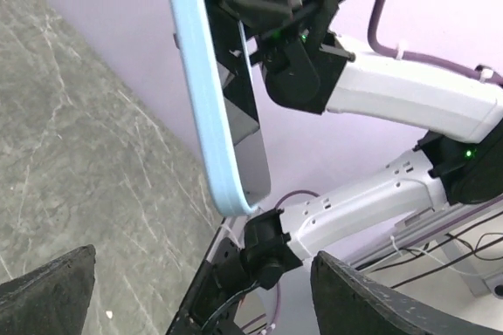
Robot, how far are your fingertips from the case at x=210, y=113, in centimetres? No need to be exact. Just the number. 5
